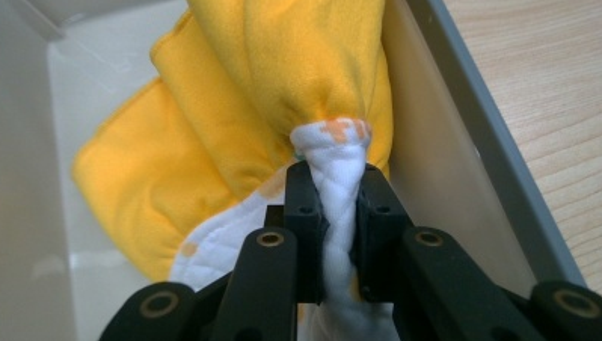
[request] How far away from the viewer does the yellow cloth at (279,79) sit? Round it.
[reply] Approx. 8 centimetres.
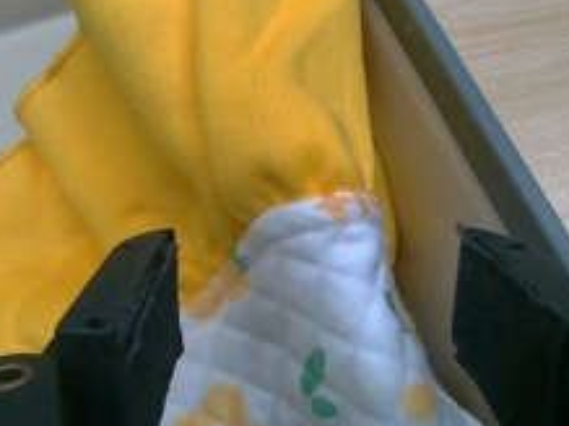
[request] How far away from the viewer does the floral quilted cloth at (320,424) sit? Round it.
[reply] Approx. 11 centimetres.
